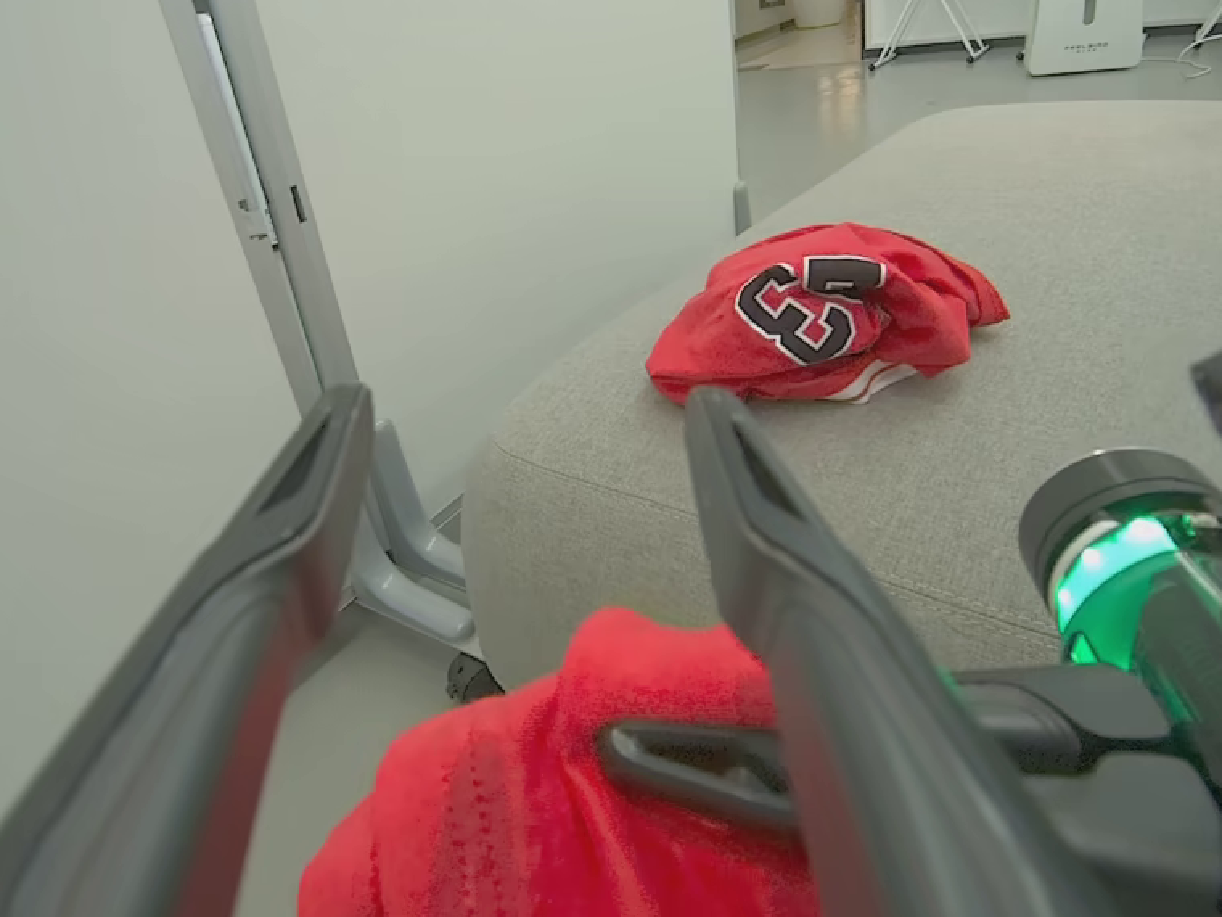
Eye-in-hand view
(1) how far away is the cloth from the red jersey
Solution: Close to 39.3 cm.
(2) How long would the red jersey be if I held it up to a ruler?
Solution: Maybe 20.9 cm.
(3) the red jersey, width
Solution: About 10.7 cm across.
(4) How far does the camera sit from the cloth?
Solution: 12.7 cm, roughly.
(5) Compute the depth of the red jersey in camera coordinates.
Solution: Around 45.7 cm.
